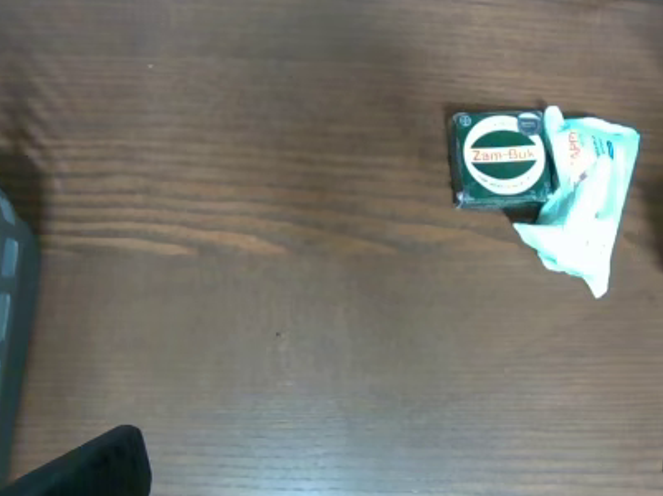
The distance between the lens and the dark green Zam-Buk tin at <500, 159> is 36.1 centimeters.
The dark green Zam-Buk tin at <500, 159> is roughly 6.5 centimeters across.
